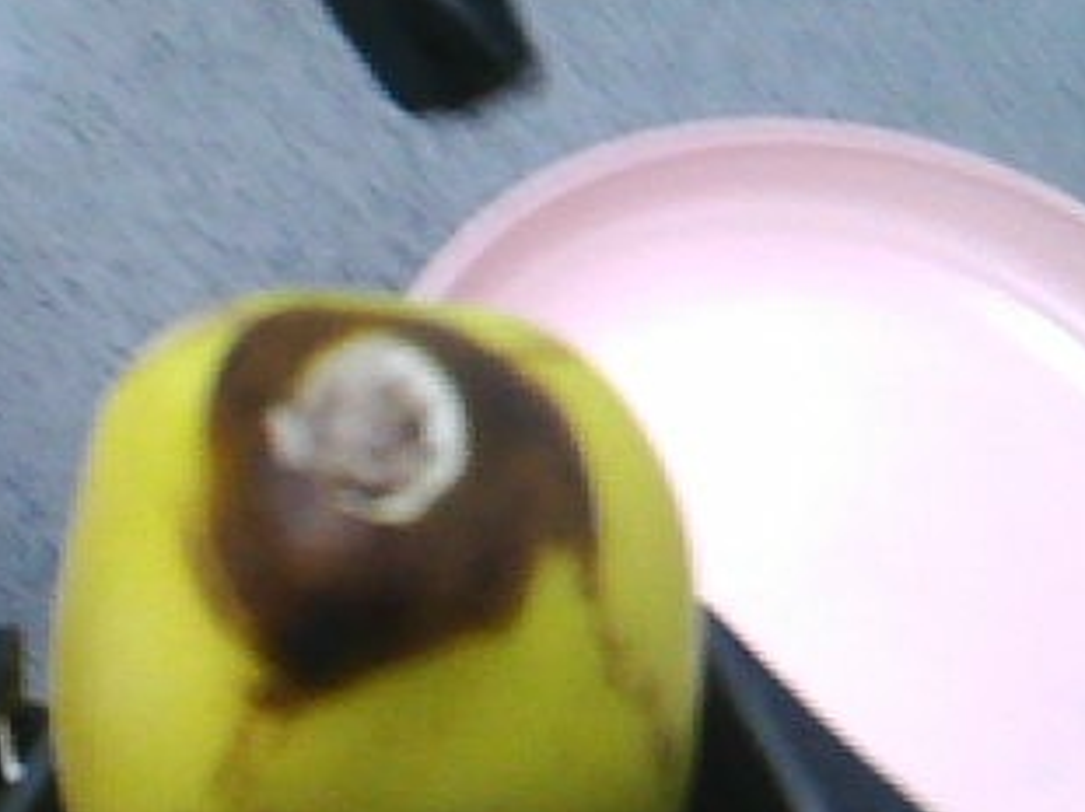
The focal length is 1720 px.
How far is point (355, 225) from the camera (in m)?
0.398
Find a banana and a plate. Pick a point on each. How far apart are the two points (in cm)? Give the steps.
Banana: pixel (379, 638), depth ~ 8.4 cm
Plate: pixel (1009, 498), depth ~ 36.3 cm
Gap across the image ~ 14.7 cm
Depth gap = 36.3 - 8.4 = 27.9 cm
Distance = sqrt(gap across the image**2 + depth gap**2) = sqrt(14.7**2 + 27.9**2) = 31.5 cm
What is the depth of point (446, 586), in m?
0.085
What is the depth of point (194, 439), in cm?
9.0
